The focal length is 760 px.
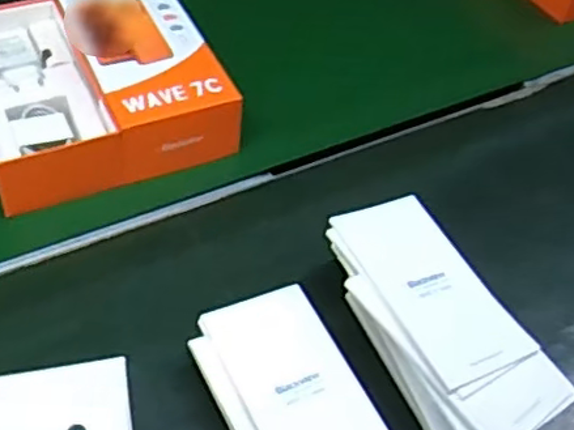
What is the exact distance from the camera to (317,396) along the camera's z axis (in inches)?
16.72

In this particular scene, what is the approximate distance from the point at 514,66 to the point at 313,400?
0.43m

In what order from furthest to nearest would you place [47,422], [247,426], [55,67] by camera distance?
[55,67]
[247,426]
[47,422]

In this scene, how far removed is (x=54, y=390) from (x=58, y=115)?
11.90 inches

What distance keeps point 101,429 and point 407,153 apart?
36.0 cm

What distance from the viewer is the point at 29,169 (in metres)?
0.50

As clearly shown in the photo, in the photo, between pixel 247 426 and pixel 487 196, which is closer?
pixel 247 426

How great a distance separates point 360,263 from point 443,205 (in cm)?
14.5

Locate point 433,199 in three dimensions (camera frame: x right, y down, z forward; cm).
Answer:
(10.8, -1.2, 56.7)

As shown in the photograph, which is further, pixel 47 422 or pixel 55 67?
pixel 55 67

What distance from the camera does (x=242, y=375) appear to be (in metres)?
0.42

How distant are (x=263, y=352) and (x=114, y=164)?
183 mm

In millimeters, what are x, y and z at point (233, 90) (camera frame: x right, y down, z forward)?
(-39, -90, 541)

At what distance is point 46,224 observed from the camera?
551 millimetres

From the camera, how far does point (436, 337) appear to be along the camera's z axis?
42.3 centimetres

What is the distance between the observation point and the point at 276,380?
0.43 meters

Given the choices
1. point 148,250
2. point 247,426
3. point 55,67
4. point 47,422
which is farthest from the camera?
point 55,67

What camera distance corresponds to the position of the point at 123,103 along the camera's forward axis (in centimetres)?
51.5

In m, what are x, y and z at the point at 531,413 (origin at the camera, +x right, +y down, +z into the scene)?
(0.129, 0.104, 0.416)

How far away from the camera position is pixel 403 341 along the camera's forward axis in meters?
0.42

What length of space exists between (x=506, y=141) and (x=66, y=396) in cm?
42.7

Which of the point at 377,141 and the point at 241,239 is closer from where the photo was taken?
the point at 241,239

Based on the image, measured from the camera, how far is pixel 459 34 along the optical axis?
742 millimetres
